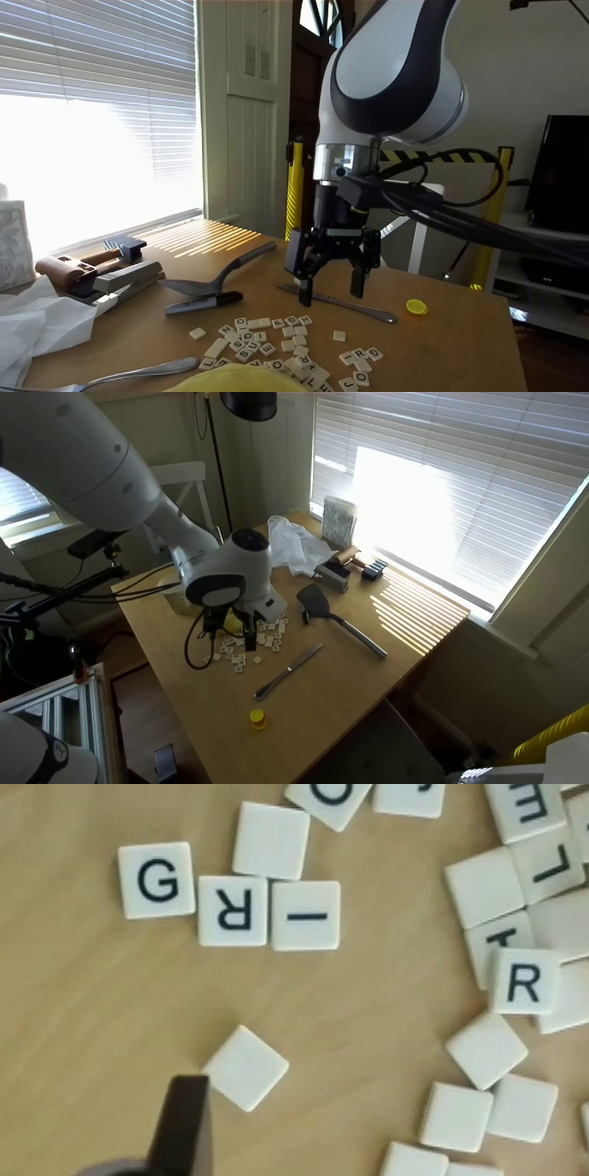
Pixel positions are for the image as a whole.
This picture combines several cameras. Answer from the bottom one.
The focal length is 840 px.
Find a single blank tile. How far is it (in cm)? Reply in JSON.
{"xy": [247, 1068], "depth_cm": 24.2}
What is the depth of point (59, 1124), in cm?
24.0
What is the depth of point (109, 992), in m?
0.23
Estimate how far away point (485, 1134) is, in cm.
26.0
